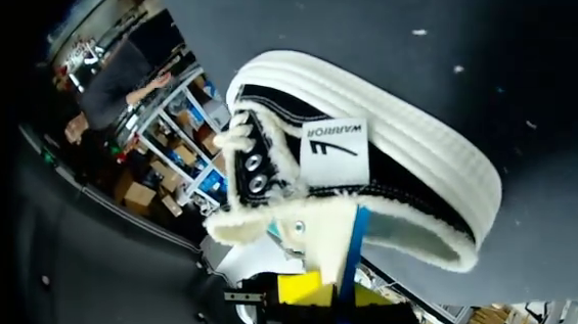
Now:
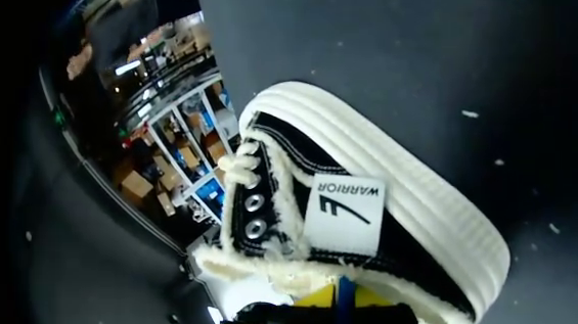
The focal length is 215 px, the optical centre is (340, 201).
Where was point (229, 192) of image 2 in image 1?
[229, 161]
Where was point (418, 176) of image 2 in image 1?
[397, 110]
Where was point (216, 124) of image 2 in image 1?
[205, 116]
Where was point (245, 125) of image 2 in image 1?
[232, 100]
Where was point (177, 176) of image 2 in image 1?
[177, 176]
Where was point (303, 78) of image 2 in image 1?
[277, 46]
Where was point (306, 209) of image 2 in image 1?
[299, 155]
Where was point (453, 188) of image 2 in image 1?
[432, 118]
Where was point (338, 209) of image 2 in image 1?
[327, 148]
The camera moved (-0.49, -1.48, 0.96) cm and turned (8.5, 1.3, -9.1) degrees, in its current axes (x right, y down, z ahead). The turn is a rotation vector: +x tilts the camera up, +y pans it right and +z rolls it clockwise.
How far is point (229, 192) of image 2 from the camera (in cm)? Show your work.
Match in image 1: (229, 161)
Lens distortion: too large to triangulate
Estimated depth ~ 12.1 cm
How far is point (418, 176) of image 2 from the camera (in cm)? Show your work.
Match in image 1: (397, 110)
Lens distortion: too large to triangulate
Estimated depth ~ 10.2 cm
